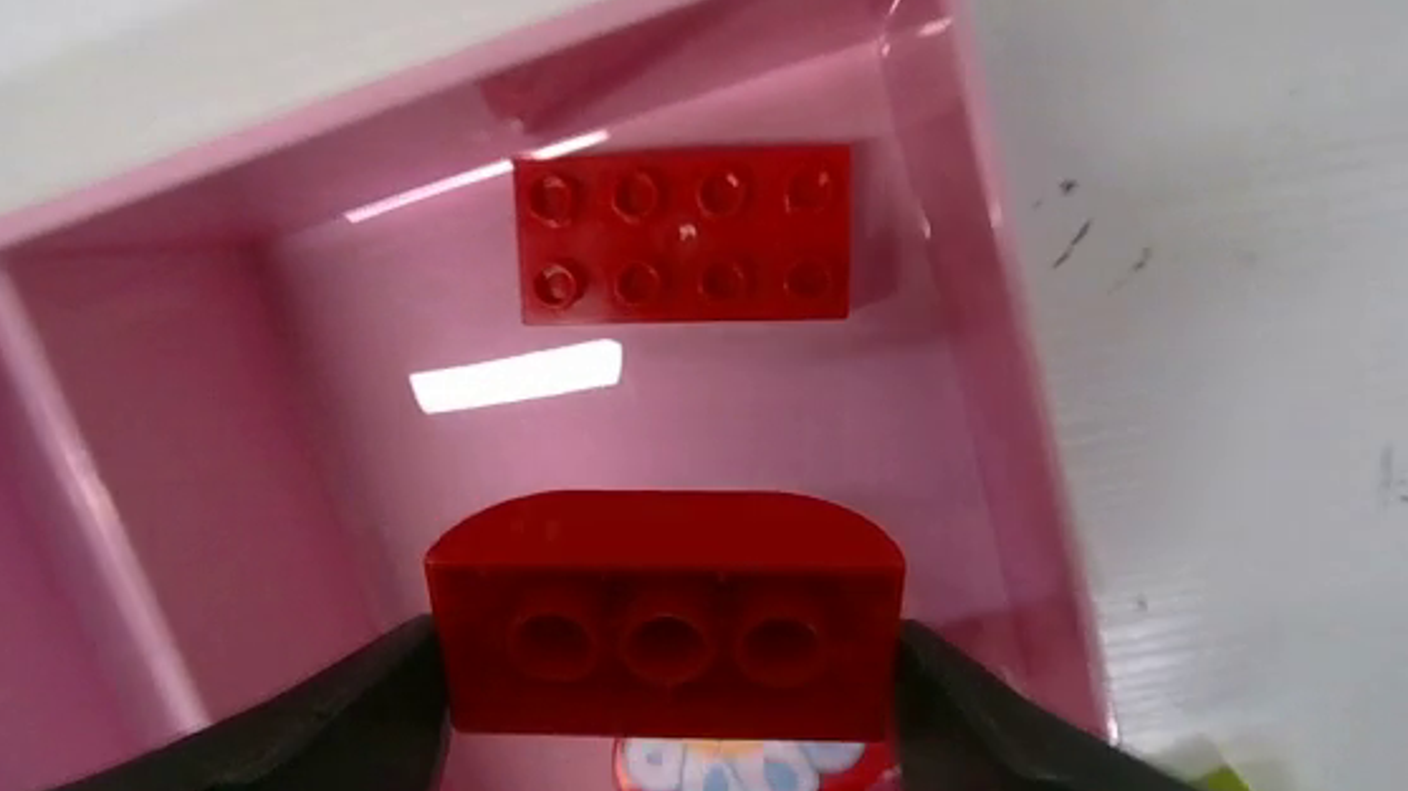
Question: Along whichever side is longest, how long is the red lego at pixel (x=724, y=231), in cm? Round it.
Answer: 6

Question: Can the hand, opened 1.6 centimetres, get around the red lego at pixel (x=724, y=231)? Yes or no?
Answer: No

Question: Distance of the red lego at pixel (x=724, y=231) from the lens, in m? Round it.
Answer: 0.19

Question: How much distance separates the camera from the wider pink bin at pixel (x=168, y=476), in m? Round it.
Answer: 0.17

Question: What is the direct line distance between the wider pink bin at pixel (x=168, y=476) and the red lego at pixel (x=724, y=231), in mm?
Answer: 109

